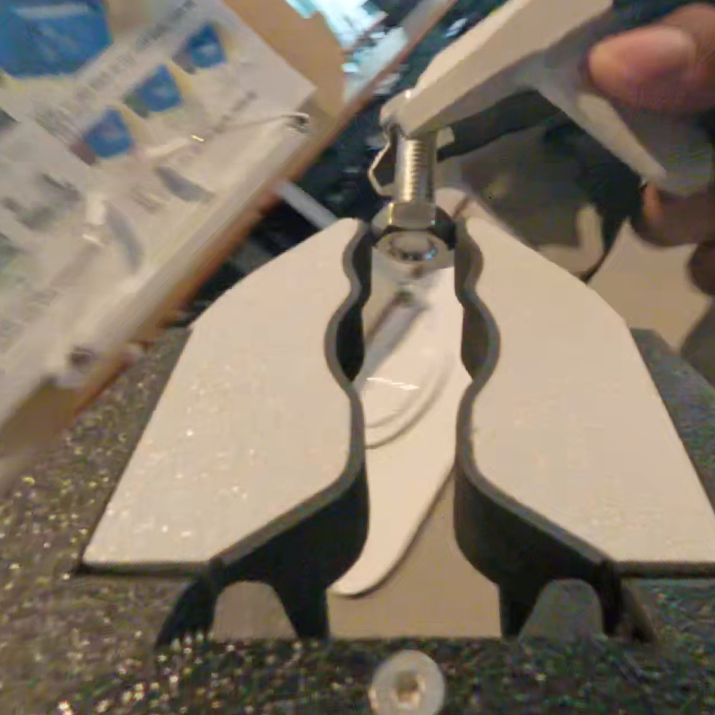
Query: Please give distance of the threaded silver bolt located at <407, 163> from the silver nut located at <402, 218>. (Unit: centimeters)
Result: ~1.6 cm
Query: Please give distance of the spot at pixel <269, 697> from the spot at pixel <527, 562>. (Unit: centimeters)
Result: ~3.1 cm
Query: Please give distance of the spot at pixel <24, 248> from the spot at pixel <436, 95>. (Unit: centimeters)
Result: ~28.6 cm
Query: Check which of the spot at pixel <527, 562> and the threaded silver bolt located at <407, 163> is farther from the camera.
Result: the threaded silver bolt located at <407, 163>
